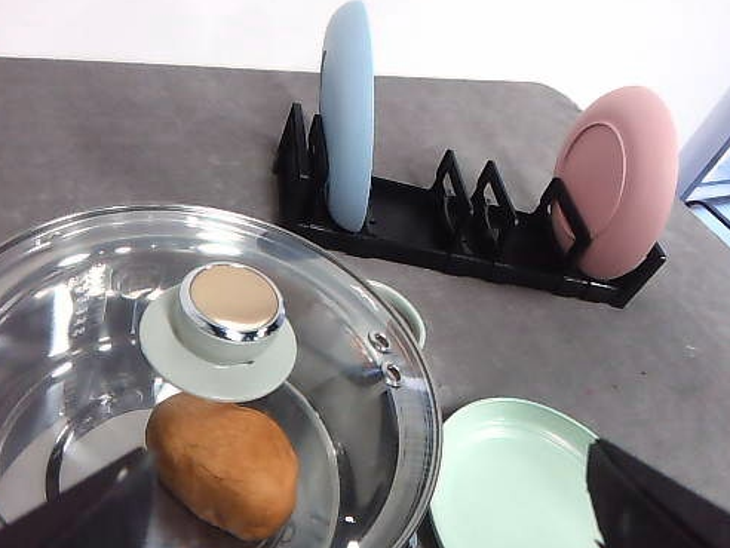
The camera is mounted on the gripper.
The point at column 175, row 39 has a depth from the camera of 78cm.
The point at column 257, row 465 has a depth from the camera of 34cm.
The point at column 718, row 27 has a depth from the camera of 130cm.
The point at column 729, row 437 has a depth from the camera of 67cm.
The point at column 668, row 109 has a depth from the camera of 64cm.
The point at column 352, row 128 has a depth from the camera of 55cm.
